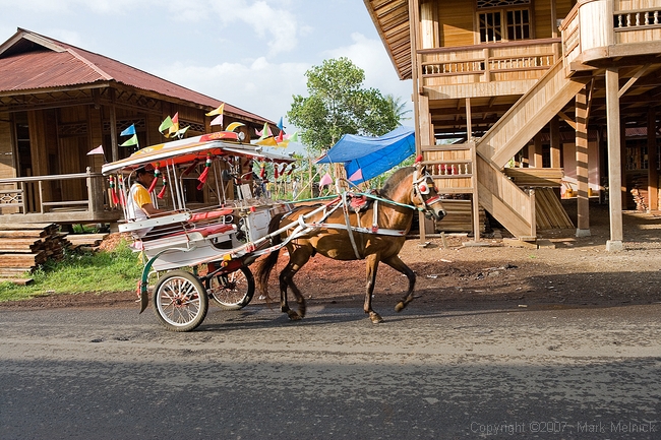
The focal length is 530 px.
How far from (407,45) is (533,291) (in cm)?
1500

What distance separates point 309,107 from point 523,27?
17.7 meters

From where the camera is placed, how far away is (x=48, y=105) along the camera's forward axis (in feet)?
47.2

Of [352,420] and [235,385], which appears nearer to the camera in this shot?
[352,420]

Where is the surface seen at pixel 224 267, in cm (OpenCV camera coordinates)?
(-145, 65, 714)

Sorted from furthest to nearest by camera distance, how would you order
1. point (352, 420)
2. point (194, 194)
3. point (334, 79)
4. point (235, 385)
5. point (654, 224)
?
1. point (334, 79)
2. point (194, 194)
3. point (654, 224)
4. point (235, 385)
5. point (352, 420)

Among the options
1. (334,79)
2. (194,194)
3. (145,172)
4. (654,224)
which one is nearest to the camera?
(145,172)

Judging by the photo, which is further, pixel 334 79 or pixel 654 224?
pixel 334 79

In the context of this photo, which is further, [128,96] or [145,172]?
[128,96]

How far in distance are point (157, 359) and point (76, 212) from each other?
9473 millimetres

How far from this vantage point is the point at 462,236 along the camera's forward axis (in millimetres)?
13703

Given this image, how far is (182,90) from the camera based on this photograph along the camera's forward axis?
1909cm

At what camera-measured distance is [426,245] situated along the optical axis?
1266 cm

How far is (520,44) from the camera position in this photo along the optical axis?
1372 cm

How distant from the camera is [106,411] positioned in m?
4.26

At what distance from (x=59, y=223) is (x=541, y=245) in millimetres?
12547

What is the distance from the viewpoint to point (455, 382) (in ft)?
14.5

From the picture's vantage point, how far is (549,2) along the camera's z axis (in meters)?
15.6

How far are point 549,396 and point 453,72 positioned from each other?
1130cm

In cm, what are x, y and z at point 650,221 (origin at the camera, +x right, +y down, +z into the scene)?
(969, 3, 1591)

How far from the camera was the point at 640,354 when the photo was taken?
195 inches

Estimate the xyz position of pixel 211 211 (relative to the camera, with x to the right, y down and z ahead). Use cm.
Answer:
(-160, -11, 704)

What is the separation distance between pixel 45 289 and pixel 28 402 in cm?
711
